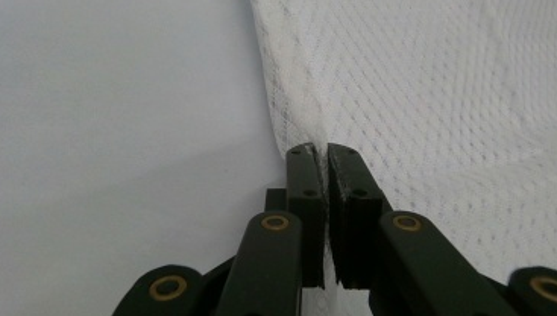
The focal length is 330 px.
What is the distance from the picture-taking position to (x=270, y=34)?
4.95 inches

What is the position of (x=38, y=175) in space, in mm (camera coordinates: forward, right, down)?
(99, -72, 5)

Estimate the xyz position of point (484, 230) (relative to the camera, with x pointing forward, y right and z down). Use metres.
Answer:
(0.136, 0.087, 0.031)

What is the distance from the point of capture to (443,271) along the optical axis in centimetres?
5.8

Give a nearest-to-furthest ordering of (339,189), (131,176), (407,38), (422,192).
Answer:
(339,189) < (131,176) < (422,192) < (407,38)

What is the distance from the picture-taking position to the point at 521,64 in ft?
0.59

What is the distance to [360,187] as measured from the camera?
0.08m

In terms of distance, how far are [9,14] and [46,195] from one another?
0.06 meters

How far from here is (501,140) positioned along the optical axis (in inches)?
6.40

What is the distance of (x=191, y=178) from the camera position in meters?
0.11

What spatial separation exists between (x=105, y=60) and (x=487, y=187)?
0.541ft

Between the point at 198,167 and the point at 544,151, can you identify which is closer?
the point at 198,167

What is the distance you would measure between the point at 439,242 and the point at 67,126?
0.364 ft

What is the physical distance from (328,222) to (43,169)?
0.286 ft

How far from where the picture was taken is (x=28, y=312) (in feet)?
0.29

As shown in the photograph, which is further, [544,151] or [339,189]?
[544,151]

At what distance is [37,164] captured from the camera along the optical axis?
0.10 m
